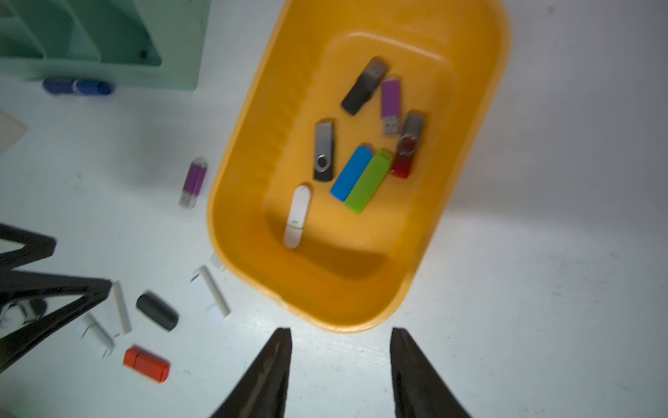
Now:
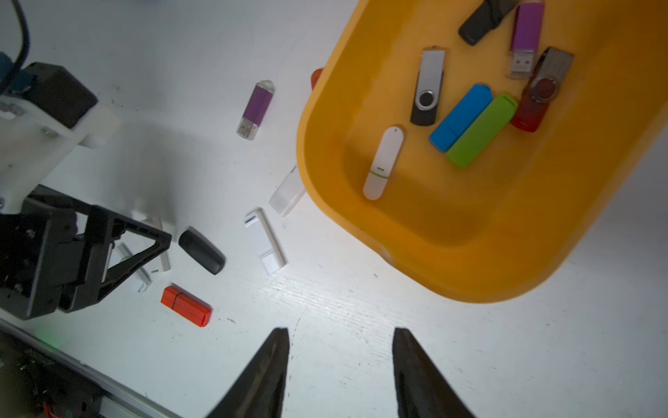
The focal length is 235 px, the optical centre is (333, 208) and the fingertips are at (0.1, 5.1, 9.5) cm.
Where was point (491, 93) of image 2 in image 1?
[371, 151]
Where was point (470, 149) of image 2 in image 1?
[361, 197]
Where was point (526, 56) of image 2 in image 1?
[392, 120]
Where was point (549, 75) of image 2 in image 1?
[410, 132]
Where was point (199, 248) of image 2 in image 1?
[154, 308]
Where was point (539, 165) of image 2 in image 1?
[415, 203]
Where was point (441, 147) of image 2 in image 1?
[340, 197]
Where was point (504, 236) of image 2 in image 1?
[395, 265]
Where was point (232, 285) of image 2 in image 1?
[185, 338]
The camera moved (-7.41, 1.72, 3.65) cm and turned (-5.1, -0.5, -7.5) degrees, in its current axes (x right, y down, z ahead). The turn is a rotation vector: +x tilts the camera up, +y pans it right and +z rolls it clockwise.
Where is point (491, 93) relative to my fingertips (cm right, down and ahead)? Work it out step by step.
In image 1: (371, 151)
Lens distortion: small
Without the rotation = (371, 151) rotated by (5.1, 0.5, 7.5) degrees = (383, 134)
Parallax in x = 383 - 491 = -108 px
Pixels from centre = 383 - 333 = 50 px
Depth = (focal length * move right - pixels from centre * move ahead) / parallax = (235 * (-7.41) - 50 * 3.65) / (-108) = (-1741.35 - 182.5) / (-108) = -1923.85 / (-108) = 17.8 cm
Right of the camera: about 12.0 cm
Down from the camera: about -8.2 cm
From the fingertips = (right, down, depth) - fingertips = (12.0, -8.2, 17.8) - (0.1, 5.1, 9.5) = (11.9, -13.3, 8.3) cm
Is that point where the fingertips would close? no
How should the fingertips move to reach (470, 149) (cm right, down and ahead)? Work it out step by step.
In image 1: (361, 197)
Lens distortion: small
Without the rotation = (361, 197) rotated by (5.1, 0.5, 7.5) degrees = (366, 180)
Parallax in x = 366 - 470 = -104 px
Pixels from centre = 366 - 333 = 33 px
Depth = (focal length * move right - pixels from centre * move ahead) / parallax = (235 * (-7.41) - 33 * 3.65) / (-104) = (-1741.35 - 120.45) / (-104) = -1861.8 / (-104) = 17.9 cm
Right of the camera: about 10.5 cm
Down from the camera: about -4.2 cm
From the fingertips = (right, down, depth) - fingertips = (10.5, -4.2, 17.9) - (0.1, 5.1, 9.5) = (10.4, -9.3, 8.4) cm
Is that point where the fingertips would close? no
